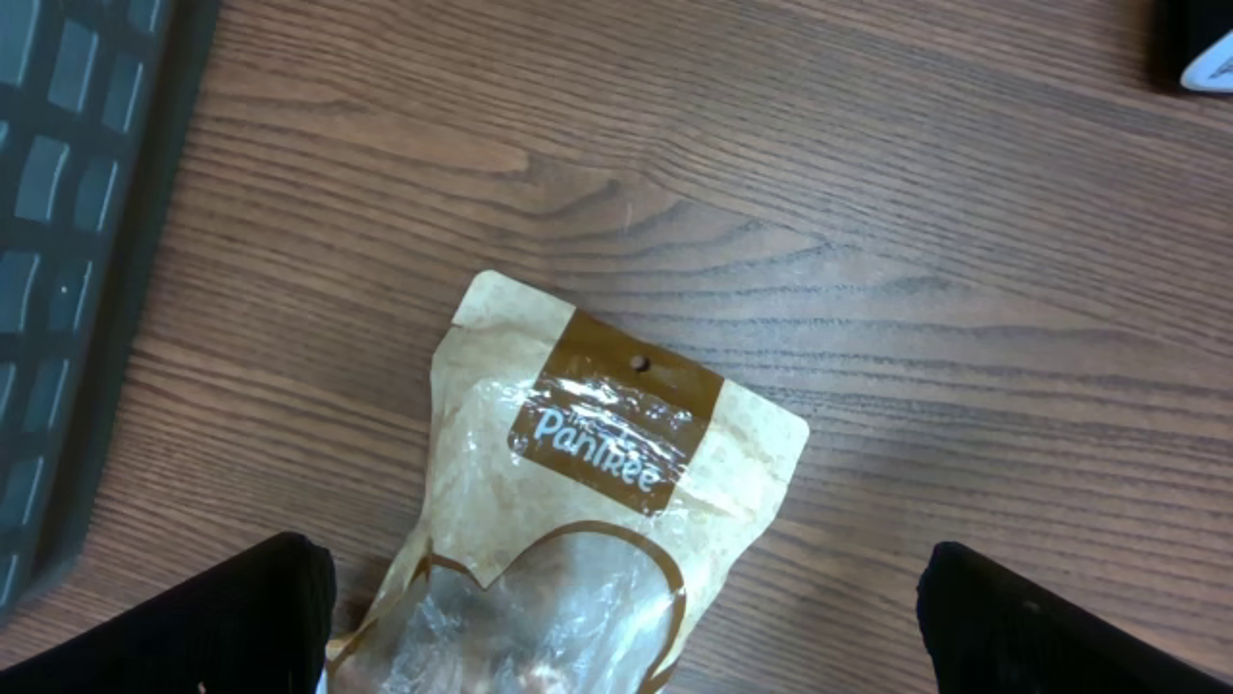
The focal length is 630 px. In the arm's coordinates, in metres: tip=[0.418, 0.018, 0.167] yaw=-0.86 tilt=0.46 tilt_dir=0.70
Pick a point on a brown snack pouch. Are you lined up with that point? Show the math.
Brown snack pouch: at (613, 459)
Where the gripper would land: (614, 436)
Gap right in the image ≈ 0.000 m
Gap up in the image ≈ -0.009 m
Image right, in the arm's axes = (cos(yaw), sin(yaw)) = (cos(-0.86), sin(-0.86)) = (0.652, -0.758)
Image up, in the arm's axes = (-sin(yaw), cos(yaw)) = (0.758, 0.652)
Move = gap right * image right + gap up * image up = 0.000 * (0.652, -0.758) + (-0.009) * (0.758, 0.652) = (-0.007, -0.006) m
New position = tip + move = (0.418, 0.018) + (-0.007, -0.006) = (0.411, 0.012) m
Distance to move = sqrt((-0.007)^2 + (-0.006)^2) = 0.009 m
Lined up (within 0.02 m)? 0.009 < 0.02, so yes
